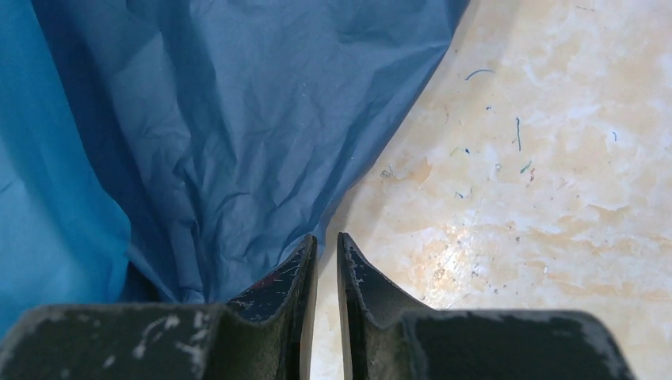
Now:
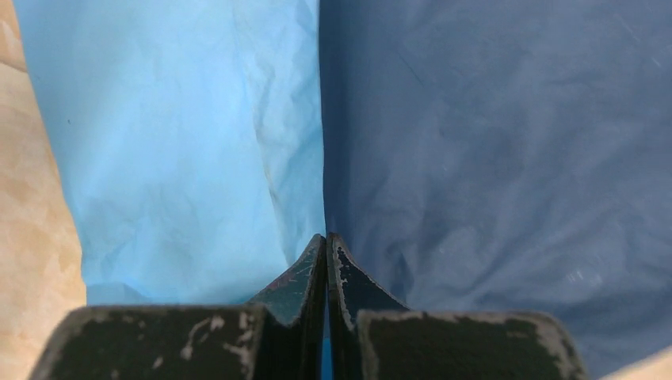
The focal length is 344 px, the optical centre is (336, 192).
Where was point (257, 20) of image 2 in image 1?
out of view
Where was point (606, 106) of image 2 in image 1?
out of view
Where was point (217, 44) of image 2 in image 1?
out of view
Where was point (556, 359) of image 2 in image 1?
on the gripper
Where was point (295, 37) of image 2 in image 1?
out of view
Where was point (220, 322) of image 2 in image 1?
on the gripper
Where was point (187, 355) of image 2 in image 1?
on the gripper
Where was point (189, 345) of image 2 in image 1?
on the gripper
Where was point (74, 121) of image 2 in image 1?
out of view
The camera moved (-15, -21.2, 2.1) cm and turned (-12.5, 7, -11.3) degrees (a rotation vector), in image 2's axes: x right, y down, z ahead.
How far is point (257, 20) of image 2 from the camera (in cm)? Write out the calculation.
In image 1: out of view, so can't triangulate
Depth ≈ 18.9 cm
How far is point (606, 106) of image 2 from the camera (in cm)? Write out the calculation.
In image 1: out of view, so can't triangulate
Depth ≈ 17.7 cm
